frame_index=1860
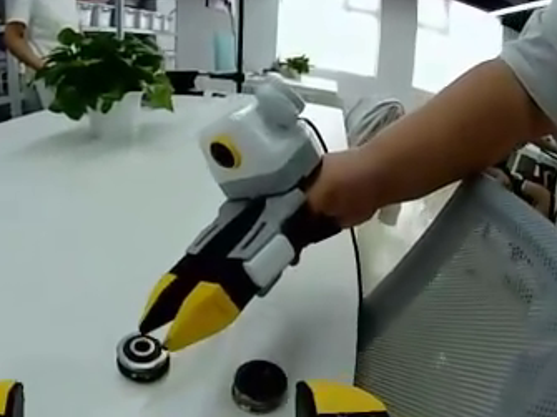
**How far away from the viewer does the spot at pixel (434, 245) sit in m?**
roughly 0.34 m

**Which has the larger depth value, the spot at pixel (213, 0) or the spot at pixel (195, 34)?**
the spot at pixel (195, 34)

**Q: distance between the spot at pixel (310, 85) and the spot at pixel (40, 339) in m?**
roughly 3.65 m

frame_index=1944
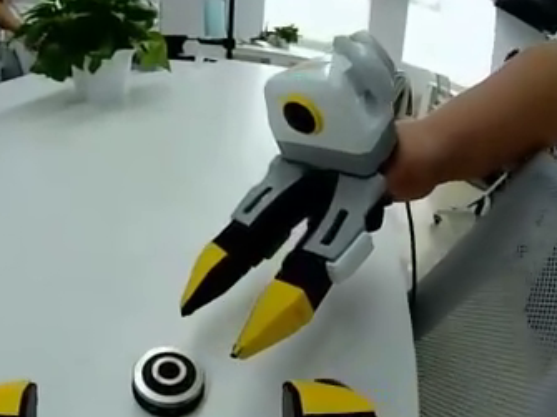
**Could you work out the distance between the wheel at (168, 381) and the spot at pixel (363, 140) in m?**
roughly 0.17 m

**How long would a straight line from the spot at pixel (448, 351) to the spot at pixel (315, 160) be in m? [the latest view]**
roughly 0.20 m

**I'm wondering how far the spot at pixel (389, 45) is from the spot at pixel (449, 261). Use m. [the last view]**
roughly 5.63 m

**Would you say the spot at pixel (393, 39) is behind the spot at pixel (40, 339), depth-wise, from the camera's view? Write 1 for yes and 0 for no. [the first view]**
1

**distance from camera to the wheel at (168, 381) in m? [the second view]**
roughly 0.17 m

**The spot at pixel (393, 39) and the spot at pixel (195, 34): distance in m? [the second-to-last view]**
roughly 3.17 m

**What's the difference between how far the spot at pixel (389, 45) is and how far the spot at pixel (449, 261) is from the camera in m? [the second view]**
roughly 4.70 m

